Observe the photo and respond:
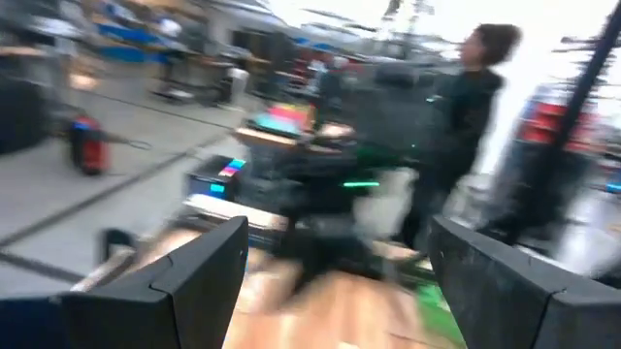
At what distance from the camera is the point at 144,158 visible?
3.321 metres

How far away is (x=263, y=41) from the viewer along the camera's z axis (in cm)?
527.0

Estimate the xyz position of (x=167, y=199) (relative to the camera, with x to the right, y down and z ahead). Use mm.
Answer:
(-1237, 187, 2671)

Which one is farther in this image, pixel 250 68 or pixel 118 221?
pixel 250 68

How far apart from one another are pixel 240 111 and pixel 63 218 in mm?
3969

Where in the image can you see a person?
(475, 108)

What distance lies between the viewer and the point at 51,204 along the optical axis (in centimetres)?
223.5

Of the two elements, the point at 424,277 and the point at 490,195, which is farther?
the point at 490,195

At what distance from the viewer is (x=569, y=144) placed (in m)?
0.582

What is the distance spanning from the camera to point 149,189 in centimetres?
276.9

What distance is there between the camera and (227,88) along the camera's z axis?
559.4cm

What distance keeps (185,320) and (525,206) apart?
2.389 ft

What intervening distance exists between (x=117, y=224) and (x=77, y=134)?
3.613 ft

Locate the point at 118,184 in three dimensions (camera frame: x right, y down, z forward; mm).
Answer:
(-1684, 65, 2714)

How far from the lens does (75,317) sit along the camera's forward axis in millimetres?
37

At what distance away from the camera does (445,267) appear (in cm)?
9.4

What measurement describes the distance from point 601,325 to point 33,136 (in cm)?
391.1

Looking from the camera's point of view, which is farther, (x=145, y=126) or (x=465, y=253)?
(x=145, y=126)
